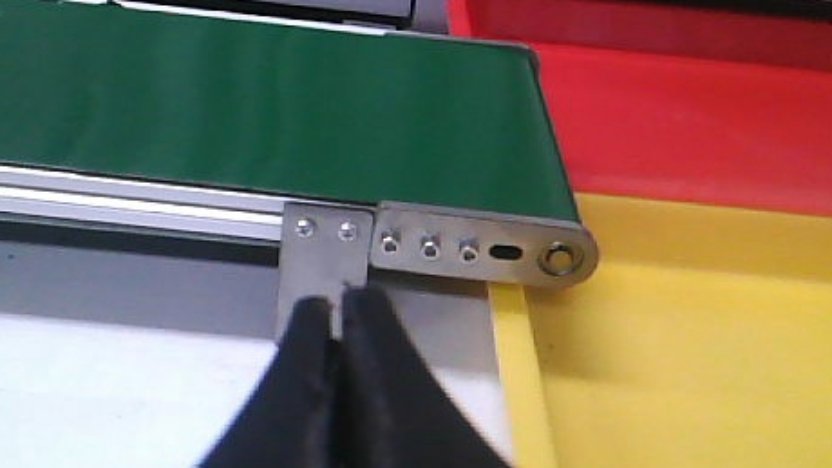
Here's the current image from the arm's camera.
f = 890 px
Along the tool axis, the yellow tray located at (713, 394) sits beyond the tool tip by 7.5 inches.
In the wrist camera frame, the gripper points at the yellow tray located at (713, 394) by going down.
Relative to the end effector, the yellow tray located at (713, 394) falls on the right.
